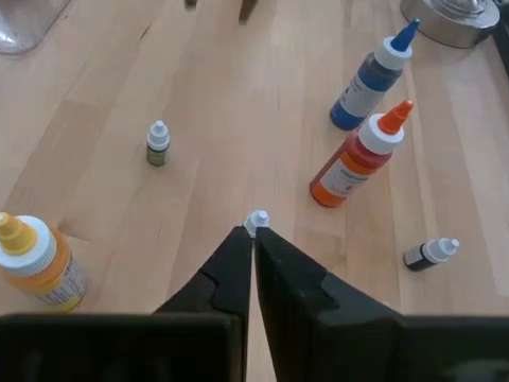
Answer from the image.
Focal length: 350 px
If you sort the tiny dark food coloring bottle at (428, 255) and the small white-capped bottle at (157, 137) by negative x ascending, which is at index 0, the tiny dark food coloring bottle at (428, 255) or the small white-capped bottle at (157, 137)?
the tiny dark food coloring bottle
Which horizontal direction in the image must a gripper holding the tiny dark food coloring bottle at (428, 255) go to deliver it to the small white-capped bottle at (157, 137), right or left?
left
